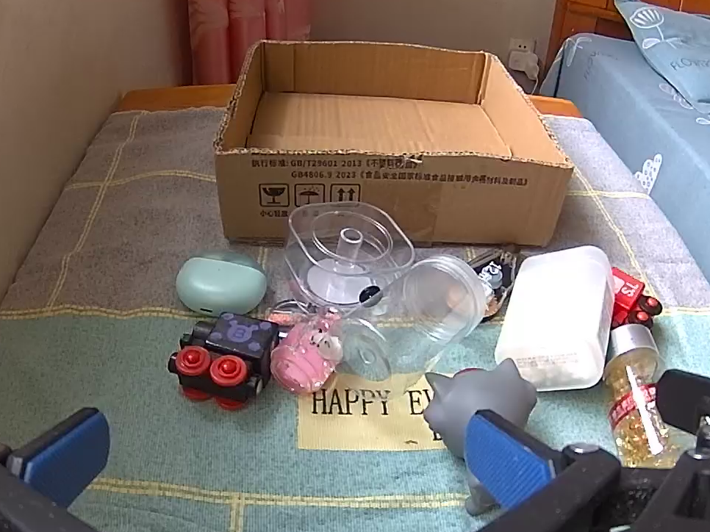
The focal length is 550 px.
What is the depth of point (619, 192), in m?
0.466
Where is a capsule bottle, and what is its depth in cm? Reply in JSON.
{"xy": [636, 392], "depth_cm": 26.2}
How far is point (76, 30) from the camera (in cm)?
47.7
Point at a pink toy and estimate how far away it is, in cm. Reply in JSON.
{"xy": [306, 356], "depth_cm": 30.3}
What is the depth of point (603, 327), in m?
0.275
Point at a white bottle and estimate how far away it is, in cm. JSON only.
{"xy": [560, 316], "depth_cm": 28.2}
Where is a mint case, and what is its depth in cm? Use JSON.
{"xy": [219, 282], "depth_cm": 35.2}
